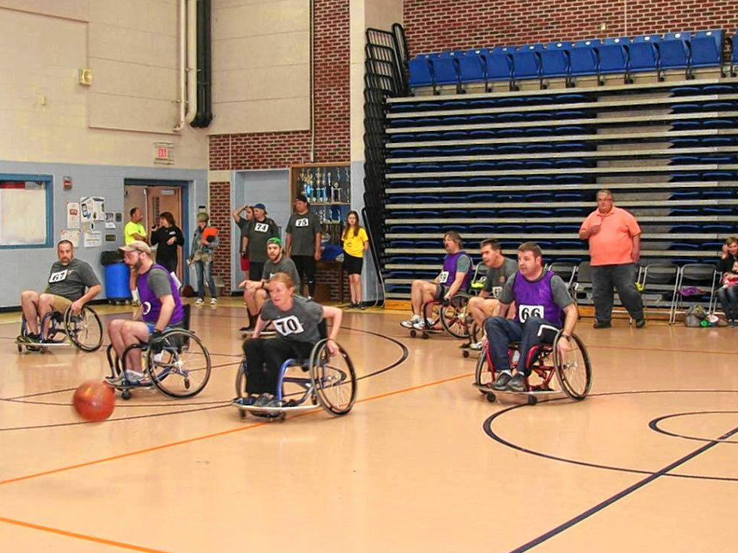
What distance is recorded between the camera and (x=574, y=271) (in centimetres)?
1538

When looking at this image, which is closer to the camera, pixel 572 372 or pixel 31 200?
pixel 572 372

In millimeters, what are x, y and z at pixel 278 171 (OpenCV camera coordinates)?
(-1483, -1718, 18545)

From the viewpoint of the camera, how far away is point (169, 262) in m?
16.6

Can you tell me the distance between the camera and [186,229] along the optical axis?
63.6 ft

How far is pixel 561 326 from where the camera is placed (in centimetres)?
811

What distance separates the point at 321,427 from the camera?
7357 millimetres

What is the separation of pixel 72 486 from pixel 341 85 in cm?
1257

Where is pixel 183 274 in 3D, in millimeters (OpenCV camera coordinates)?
(-2924, -27, 17951)

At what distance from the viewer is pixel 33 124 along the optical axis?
645 inches

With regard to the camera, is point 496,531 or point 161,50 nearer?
point 496,531

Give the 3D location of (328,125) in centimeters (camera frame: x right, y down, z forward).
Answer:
(-64, -236, 1782)

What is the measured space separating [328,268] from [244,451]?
11.2m

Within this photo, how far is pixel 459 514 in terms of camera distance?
203 inches

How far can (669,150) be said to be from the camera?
15.2 m

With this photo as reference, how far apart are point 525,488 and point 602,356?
17.9 feet

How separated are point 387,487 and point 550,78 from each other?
11384 mm

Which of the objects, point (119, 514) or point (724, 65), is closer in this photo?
point (119, 514)

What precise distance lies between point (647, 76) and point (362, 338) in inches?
227

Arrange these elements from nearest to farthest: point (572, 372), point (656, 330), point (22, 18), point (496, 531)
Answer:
point (496, 531)
point (572, 372)
point (656, 330)
point (22, 18)

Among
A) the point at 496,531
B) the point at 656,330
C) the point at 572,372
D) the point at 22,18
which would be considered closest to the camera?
the point at 496,531

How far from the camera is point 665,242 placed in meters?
15.2

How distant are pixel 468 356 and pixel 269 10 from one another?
926 cm
